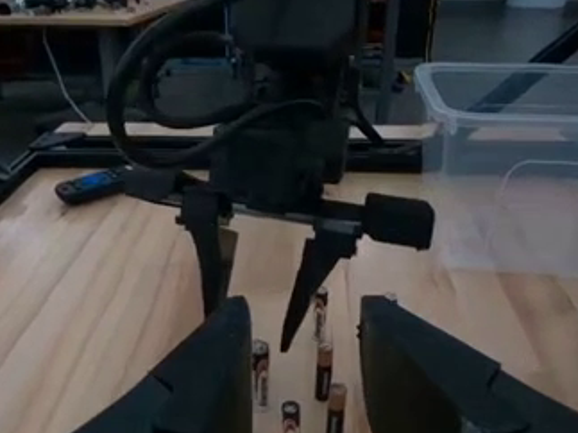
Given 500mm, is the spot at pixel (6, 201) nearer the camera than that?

No

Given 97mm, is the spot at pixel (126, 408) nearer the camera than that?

Yes

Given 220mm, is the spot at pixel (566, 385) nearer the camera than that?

No

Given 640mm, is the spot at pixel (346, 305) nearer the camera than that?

Yes

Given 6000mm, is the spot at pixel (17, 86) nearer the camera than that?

Yes

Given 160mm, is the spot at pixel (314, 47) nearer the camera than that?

No

